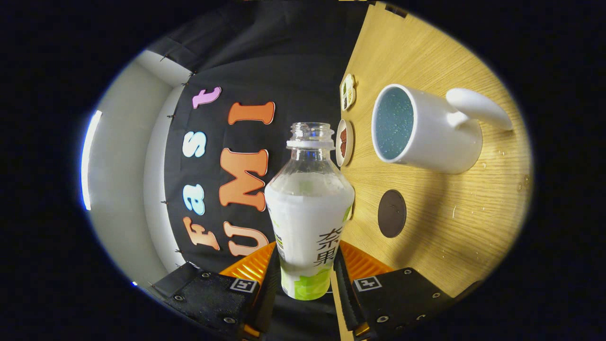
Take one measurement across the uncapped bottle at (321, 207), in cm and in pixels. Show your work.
Real size ~ 5.4 cm
Edges: (270, 217), (354, 201)
Size in the image = sqrt((354 - 270)**2 + (217 - 201)**2) = 86 px
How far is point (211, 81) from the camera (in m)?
0.815
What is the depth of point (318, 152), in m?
0.095
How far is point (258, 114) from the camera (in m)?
0.774
